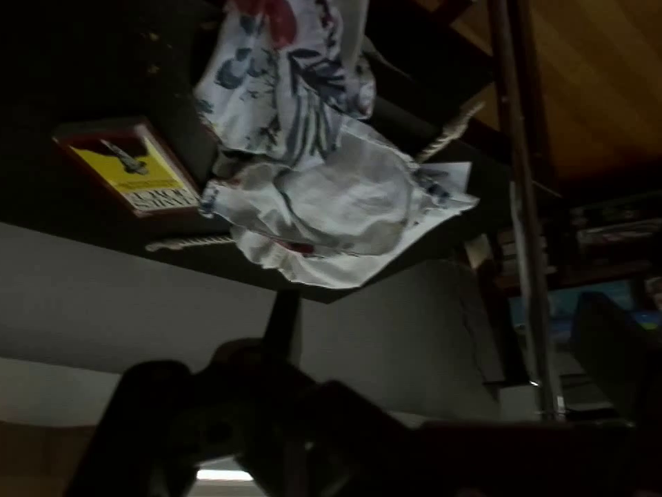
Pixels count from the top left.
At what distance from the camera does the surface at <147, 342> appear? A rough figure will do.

103 centimeters

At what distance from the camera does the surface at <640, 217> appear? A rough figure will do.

214 centimeters

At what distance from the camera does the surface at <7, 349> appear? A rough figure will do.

87 centimeters

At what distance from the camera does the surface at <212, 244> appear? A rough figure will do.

81 centimeters

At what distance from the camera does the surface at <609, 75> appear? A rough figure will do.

158 centimeters

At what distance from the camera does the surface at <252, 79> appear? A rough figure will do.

46 centimeters

